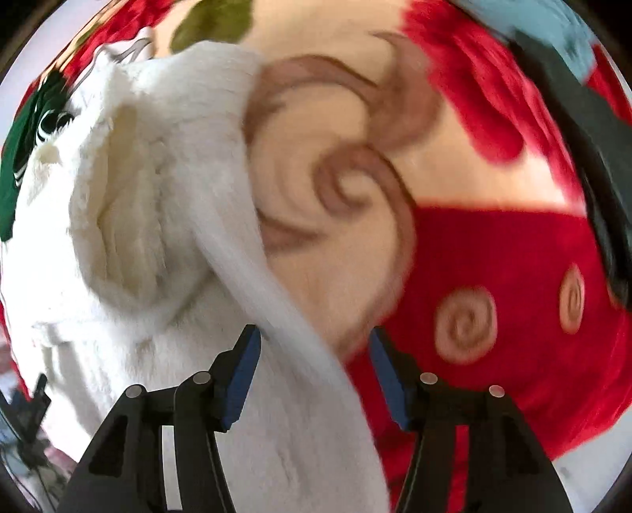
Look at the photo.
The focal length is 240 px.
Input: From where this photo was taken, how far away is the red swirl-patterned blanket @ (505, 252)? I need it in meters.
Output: Around 0.123 metres.
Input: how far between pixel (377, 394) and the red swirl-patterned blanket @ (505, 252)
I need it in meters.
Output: Approximately 0.126 metres.
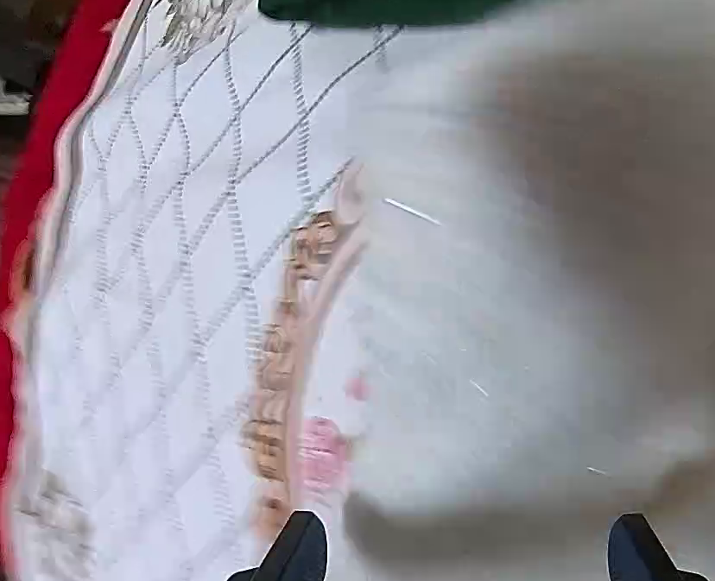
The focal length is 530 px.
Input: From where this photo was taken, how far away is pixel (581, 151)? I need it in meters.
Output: Around 0.203 metres.
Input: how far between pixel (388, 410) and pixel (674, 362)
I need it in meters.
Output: Approximately 0.134 metres.
